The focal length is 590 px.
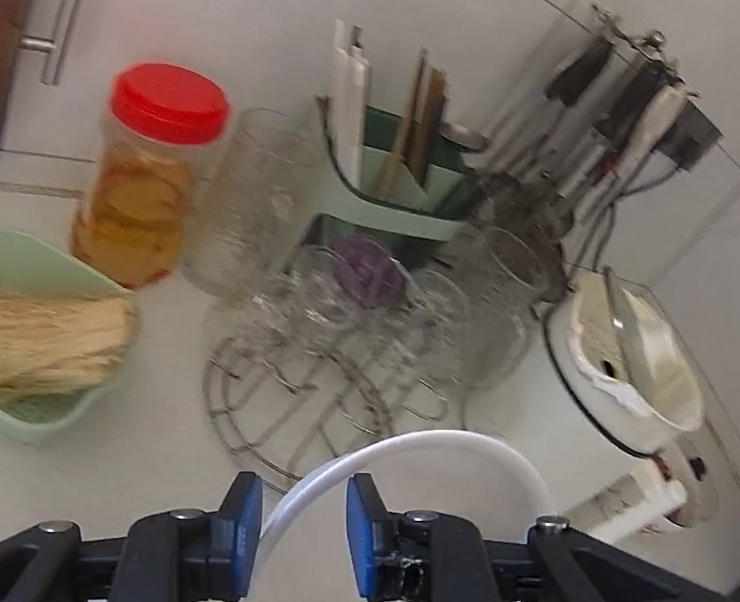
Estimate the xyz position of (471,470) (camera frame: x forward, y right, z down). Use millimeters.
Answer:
(185, 33, 53)

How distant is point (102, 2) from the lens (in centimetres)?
37.6

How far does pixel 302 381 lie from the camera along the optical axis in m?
0.499

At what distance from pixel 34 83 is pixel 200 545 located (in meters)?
0.444

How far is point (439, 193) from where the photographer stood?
1.891 ft

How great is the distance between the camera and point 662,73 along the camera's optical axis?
0.493 metres

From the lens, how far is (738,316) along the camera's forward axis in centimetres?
93.3

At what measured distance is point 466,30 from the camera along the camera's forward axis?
0.519 m

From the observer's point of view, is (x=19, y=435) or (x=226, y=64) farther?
(x=226, y=64)

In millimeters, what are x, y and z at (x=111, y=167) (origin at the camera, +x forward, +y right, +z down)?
(400, -185, -101)

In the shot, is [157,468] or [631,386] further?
[631,386]

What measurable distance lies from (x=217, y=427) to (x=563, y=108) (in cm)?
45.1

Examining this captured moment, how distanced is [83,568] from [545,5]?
59.9 centimetres

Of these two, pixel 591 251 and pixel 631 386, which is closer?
pixel 631 386

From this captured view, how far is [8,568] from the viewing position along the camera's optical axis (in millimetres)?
73

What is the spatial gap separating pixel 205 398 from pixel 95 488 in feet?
0.389

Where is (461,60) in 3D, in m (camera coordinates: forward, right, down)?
(0.546, 0.092, -0.234)

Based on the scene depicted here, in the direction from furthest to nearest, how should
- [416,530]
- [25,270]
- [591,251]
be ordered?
[591,251] → [25,270] → [416,530]

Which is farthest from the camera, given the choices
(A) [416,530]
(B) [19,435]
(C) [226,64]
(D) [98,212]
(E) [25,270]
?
(C) [226,64]

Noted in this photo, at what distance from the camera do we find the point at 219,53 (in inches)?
17.80

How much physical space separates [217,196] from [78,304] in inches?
6.78

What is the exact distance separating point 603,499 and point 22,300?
1.850ft

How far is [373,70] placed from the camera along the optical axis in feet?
1.709
